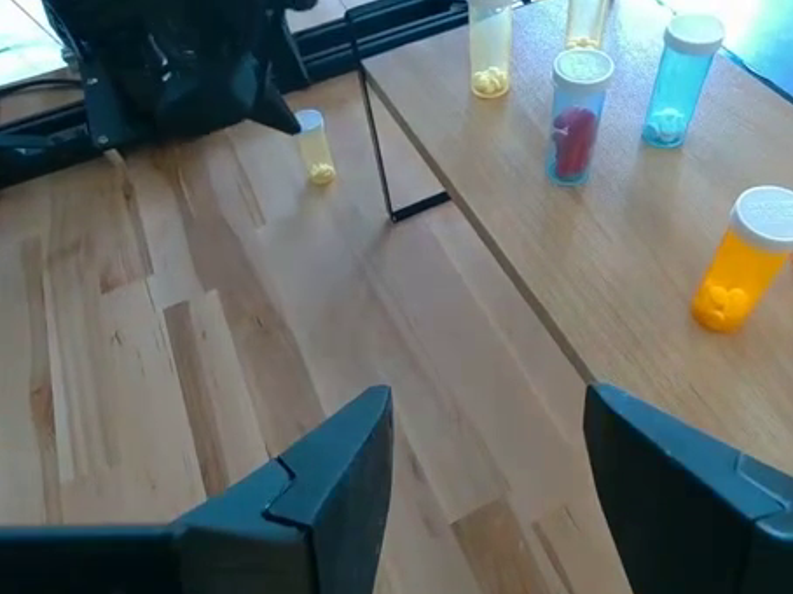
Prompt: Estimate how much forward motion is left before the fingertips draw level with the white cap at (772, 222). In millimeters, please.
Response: The approach depth from the fingertips to the white cap at (772, 222) is about 94 millimetres.

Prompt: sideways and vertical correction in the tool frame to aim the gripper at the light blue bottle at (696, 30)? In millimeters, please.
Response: To line the gripper up with the light blue bottle at (696, 30) in its own frame, it should move 104 millimetres right and 86 millimetres up.

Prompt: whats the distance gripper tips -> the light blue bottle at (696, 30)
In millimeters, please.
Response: The Euclidean distance from the gripper fingertips to the light blue bottle at (696, 30) is 232 millimetres.

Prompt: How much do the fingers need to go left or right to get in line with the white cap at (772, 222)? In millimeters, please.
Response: The sideways correction needed to align the end effector with the white cap at (772, 222) is 101 millimetres right.

